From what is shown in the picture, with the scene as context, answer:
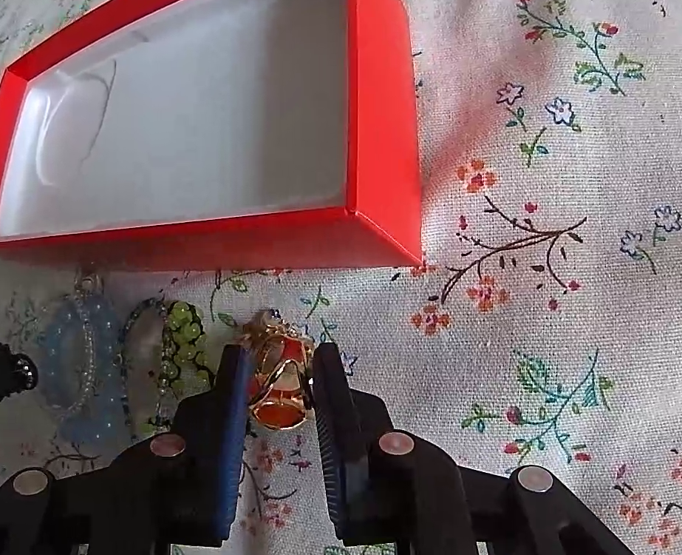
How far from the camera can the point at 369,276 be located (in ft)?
0.468

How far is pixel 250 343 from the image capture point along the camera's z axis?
150 mm

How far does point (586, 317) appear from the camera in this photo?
11.7cm

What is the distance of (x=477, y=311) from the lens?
13.0 cm

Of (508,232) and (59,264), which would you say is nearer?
(508,232)

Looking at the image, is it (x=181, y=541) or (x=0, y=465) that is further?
(x=0, y=465)

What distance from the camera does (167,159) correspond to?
5.18 inches

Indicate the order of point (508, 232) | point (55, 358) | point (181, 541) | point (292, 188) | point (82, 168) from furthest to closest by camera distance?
1. point (55, 358)
2. point (82, 168)
3. point (508, 232)
4. point (292, 188)
5. point (181, 541)

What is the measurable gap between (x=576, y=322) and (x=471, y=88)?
8.1cm

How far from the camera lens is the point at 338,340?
0.145 m

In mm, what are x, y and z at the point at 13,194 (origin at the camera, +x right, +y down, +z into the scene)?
(-145, -35, 163)

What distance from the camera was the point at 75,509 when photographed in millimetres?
60

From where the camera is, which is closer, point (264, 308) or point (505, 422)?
point (505, 422)

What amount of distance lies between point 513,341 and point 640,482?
0.062m

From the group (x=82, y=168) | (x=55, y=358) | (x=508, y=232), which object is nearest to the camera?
(x=508, y=232)

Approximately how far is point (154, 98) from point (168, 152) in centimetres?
2.5

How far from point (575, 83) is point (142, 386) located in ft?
0.623

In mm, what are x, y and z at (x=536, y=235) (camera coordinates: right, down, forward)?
(58, -11, 127)

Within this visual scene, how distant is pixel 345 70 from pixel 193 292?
9.5 cm

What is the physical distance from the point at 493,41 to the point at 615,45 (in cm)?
4.4

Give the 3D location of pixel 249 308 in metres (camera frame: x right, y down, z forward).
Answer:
(-0.031, 0.011, 0.152)

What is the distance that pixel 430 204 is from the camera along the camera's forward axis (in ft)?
0.445

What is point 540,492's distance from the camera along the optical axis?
69mm
